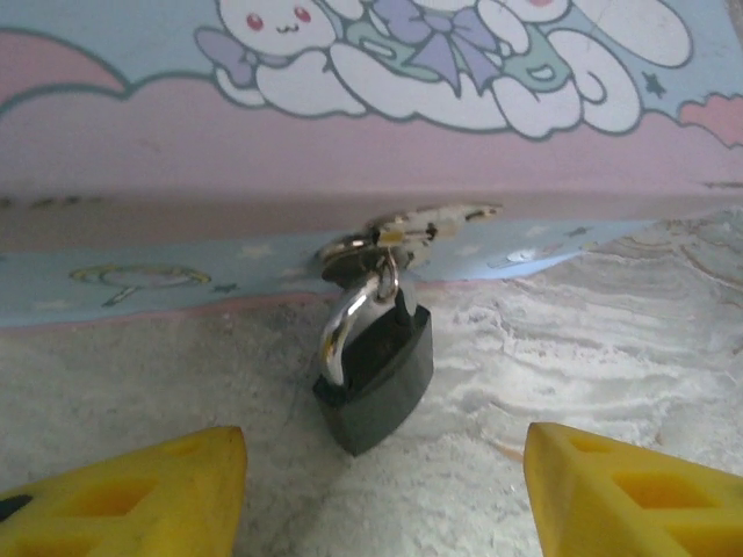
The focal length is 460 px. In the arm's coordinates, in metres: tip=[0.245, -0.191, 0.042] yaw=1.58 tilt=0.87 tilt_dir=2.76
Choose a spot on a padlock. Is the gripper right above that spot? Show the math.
Padlock: pixel (375, 380)
Where the gripper would land: (353, 449)
Offset right in the picture ~ -0.002 m
Offset up in the picture ~ 0.015 m
Picture right, in the arm's axes = (cos(yaw), sin(yaw)) = (cos(1.58), sin(1.58)) = (-0.009, 1.000)
Picture up, in the arm's axes = (-sin(yaw), cos(yaw)) = (-1.000, -0.009)
Move = offset right * picture right + offset up * picture up = -0.002 * (-0.009, 1.000) + 0.015 * (-1.000, -0.009) = (-0.015, -0.002) m
Goal = tip + move = (0.245, -0.191) + (-0.015, -0.002) = (0.230, -0.193) m
Distance to move = sqrt((-0.015)**2 + (-0.002)**2) = 0.015 m
Lined up (within 0.02 m)? 0.015 < 0.02, so yes
